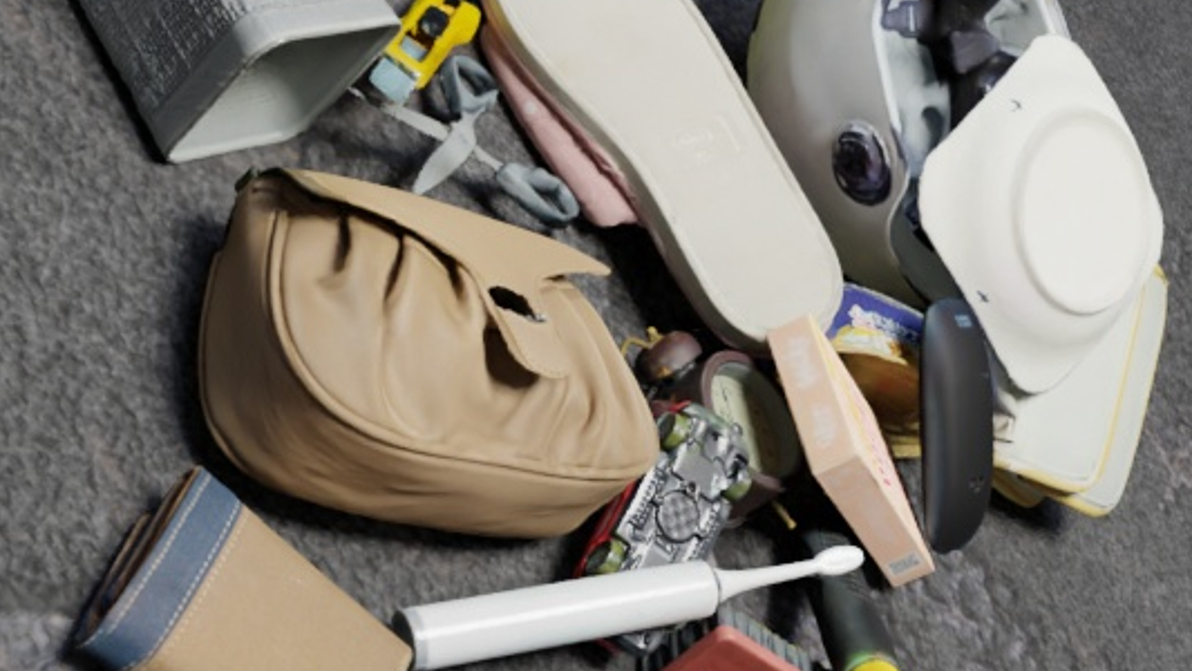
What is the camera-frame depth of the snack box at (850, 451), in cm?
104.2
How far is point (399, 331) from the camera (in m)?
0.808
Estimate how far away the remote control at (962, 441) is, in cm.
108.0
